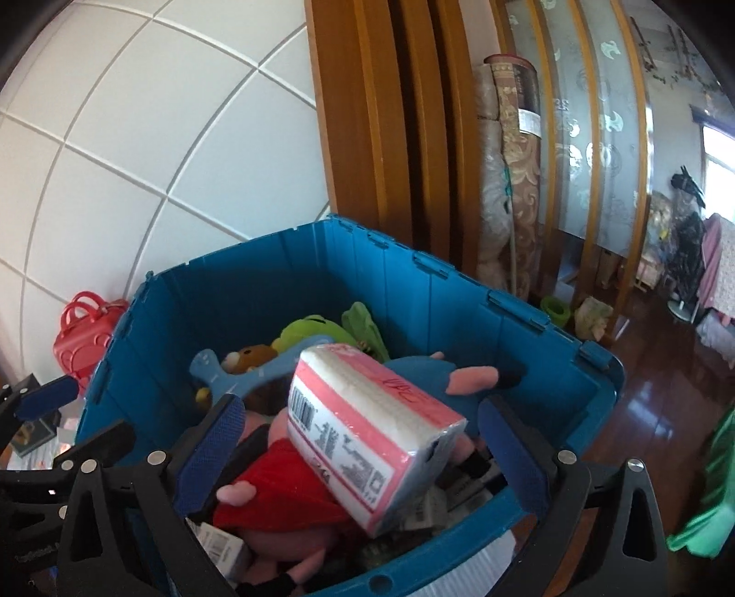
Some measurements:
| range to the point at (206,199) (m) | 0.616 |
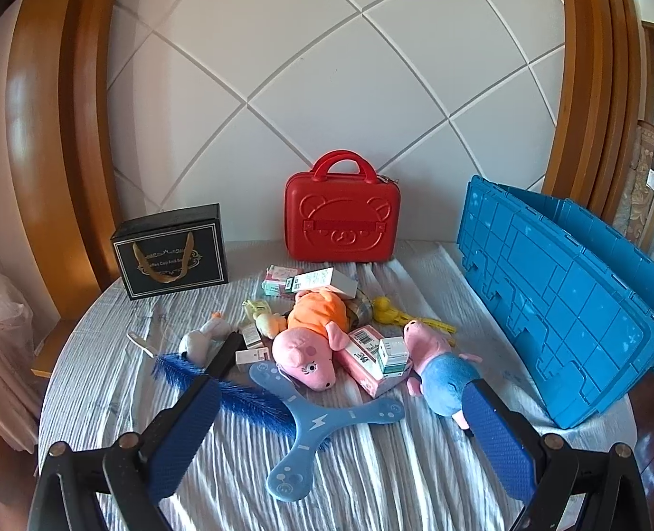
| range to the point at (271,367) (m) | 0.455 |
